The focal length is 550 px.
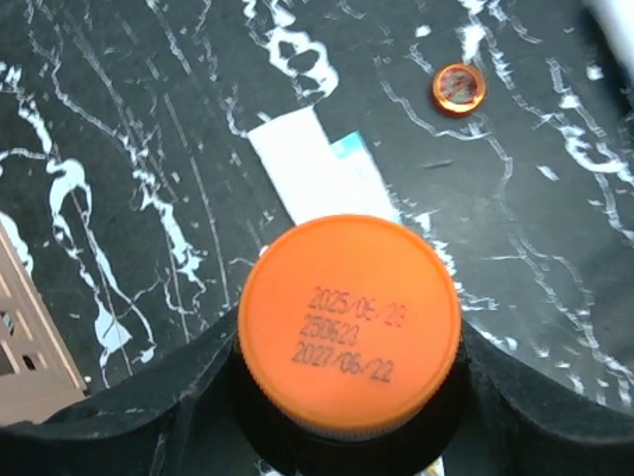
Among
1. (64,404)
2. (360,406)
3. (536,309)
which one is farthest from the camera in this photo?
(536,309)

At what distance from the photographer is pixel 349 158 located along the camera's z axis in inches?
10.25

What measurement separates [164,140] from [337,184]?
0.087 meters

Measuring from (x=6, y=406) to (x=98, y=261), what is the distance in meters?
0.083

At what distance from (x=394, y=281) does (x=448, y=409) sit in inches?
1.26

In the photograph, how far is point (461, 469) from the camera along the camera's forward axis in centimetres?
10.1

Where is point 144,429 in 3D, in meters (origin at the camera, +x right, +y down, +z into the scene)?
(-0.020, 0.022, 0.065)

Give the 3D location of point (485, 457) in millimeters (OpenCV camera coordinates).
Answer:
(26, 34, 83)

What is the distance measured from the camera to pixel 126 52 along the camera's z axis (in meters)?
0.277

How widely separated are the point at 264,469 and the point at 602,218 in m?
0.198

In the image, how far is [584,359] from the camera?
0.251 m

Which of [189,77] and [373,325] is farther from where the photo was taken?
[189,77]

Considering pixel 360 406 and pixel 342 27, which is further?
pixel 342 27

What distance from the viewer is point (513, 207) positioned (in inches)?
10.31

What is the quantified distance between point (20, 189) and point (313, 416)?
23.4 centimetres

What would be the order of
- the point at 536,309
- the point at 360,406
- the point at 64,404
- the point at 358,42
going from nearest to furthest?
the point at 360,406
the point at 64,404
the point at 536,309
the point at 358,42

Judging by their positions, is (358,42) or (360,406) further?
(358,42)

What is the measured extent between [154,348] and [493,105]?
0.201m

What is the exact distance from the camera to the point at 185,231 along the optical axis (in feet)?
0.866

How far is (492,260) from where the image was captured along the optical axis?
0.259m

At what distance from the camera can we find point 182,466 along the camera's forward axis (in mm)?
76

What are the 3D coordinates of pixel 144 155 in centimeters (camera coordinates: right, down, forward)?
(-8.2, -4.0, 26.9)

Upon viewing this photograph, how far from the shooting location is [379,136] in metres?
0.268
